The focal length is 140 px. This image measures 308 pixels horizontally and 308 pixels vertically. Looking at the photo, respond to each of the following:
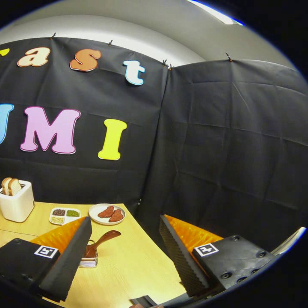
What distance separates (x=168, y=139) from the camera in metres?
1.051

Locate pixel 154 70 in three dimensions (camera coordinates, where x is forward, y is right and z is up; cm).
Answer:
(104.6, 5.3, 86.1)

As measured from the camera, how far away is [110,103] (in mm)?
827

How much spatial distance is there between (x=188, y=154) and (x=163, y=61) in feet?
3.735

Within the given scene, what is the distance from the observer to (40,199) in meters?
0.598

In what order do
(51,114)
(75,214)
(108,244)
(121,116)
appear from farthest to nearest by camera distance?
(121,116), (51,114), (75,214), (108,244)

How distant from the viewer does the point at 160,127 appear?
1101 millimetres

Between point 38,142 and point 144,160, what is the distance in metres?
0.772

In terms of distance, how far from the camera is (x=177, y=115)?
103.3 centimetres

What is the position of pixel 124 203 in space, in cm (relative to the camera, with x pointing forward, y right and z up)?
(99.2, -22.0, -44.1)

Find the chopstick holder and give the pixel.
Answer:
(88,261)

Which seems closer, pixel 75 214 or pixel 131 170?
pixel 75 214

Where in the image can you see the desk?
(132, 265)

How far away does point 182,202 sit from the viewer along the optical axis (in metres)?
0.870

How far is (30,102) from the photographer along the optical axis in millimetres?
497

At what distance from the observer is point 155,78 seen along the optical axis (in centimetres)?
105.7

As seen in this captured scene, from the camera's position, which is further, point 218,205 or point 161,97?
point 161,97

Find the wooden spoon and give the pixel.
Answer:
(102,238)

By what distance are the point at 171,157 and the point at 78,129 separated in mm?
675

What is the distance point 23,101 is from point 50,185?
2.066 feet
